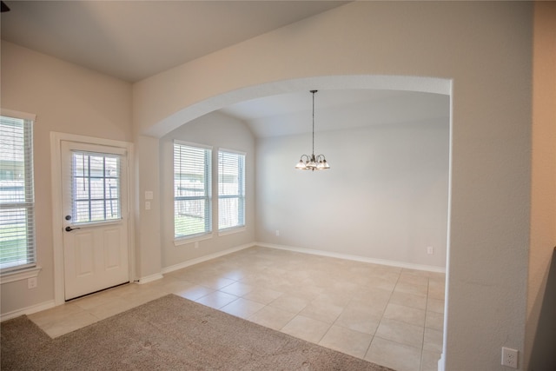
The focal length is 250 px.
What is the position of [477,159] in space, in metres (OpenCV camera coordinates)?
(1.35, -0.18, 1.68)

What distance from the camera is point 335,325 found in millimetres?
2672

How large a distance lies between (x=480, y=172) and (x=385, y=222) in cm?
326

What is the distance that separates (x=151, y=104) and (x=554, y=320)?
15.0 feet

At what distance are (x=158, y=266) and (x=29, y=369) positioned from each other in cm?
206

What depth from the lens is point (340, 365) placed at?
6.73 feet

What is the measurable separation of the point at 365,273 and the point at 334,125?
114 inches

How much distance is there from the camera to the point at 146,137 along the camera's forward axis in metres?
3.85

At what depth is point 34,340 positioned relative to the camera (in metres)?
2.35

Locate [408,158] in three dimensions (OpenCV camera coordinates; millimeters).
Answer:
(2401, -494, 4547)

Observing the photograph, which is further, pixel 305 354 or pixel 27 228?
pixel 27 228

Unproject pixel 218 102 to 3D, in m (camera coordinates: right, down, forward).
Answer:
(-0.73, -1.02, 3.05)

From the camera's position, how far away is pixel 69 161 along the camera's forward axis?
124 inches

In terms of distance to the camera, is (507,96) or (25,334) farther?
(25,334)

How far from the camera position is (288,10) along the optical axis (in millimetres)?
2197

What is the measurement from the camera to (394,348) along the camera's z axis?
7.52ft

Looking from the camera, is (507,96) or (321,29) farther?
(321,29)

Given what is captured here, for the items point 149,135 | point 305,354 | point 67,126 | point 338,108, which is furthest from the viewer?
point 338,108

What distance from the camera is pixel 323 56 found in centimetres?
221

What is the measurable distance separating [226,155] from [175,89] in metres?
2.37

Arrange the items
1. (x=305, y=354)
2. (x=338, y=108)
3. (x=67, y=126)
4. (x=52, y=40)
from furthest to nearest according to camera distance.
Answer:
(x=338, y=108), (x=67, y=126), (x=52, y=40), (x=305, y=354)

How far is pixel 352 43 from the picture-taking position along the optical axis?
2.08 metres

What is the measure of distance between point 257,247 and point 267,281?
86.4 inches
